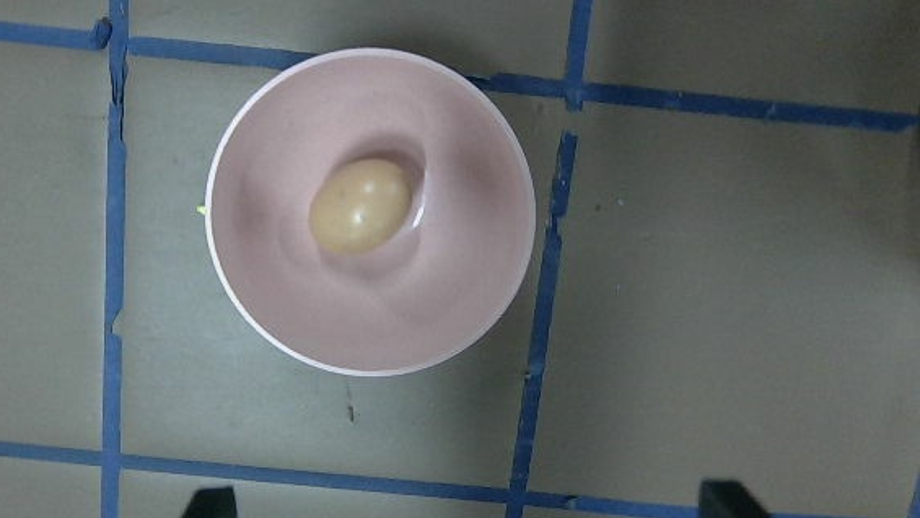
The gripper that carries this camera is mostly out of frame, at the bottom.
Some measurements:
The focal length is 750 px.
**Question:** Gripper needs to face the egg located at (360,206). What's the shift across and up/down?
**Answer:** 3.4 centimetres left, 4.8 centimetres up

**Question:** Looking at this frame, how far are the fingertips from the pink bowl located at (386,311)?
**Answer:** 23.5 centimetres

